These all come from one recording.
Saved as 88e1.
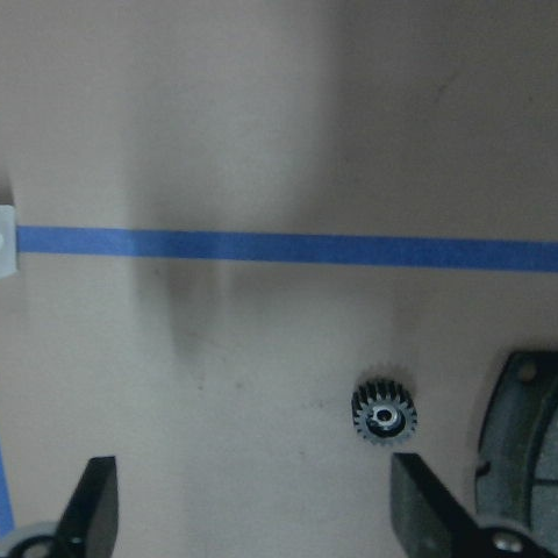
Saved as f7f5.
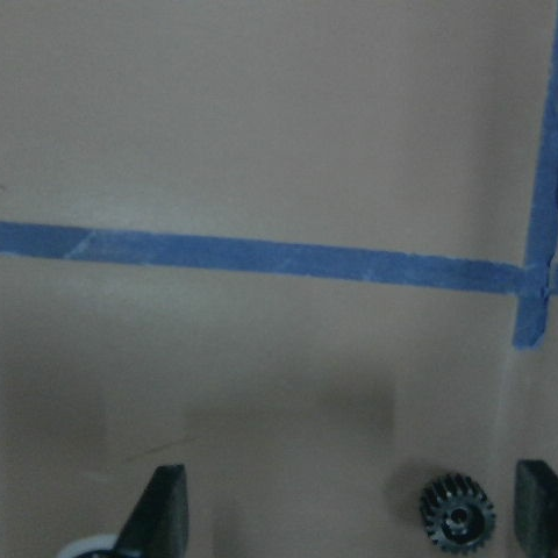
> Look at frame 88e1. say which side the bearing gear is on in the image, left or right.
right
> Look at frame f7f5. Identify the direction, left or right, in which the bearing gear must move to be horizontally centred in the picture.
left
